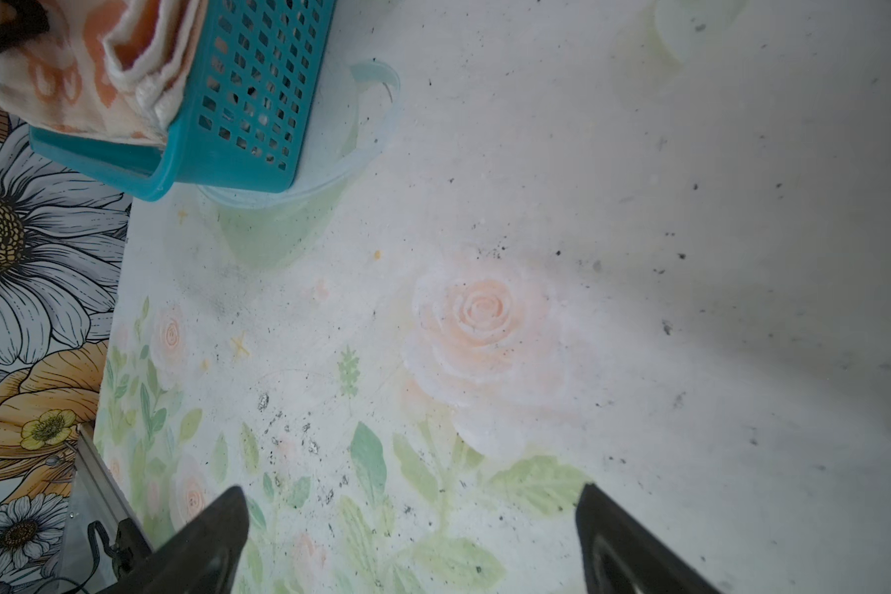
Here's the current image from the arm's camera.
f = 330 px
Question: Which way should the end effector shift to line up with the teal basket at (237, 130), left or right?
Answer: left

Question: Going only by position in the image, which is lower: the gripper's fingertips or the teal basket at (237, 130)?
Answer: the gripper's fingertips

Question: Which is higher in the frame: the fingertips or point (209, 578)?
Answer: the fingertips

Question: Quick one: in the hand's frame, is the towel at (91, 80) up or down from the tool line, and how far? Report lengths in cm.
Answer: 11.7 cm up

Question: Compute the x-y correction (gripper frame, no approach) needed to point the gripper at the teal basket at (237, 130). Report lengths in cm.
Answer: 11.3 cm left; 8.8 cm up

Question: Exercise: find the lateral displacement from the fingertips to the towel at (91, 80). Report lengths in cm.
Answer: 22.0 cm left

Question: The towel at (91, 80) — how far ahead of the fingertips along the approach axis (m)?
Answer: 0.215 m

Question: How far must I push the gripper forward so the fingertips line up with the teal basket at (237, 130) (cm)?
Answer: 18.7 cm

